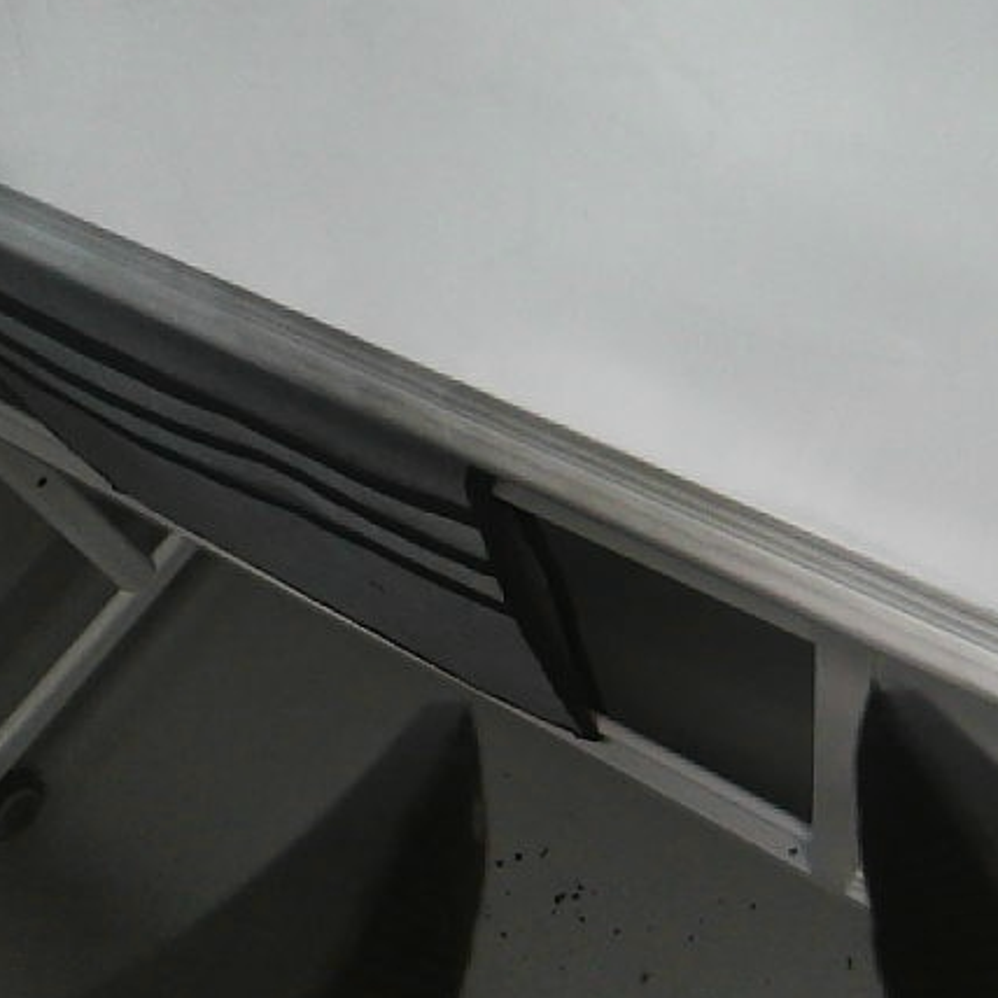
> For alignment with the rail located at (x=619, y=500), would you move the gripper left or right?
left
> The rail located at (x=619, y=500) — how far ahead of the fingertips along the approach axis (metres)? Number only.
0.161
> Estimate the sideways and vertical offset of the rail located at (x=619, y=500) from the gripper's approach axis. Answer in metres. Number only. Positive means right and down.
-0.011, 0.037
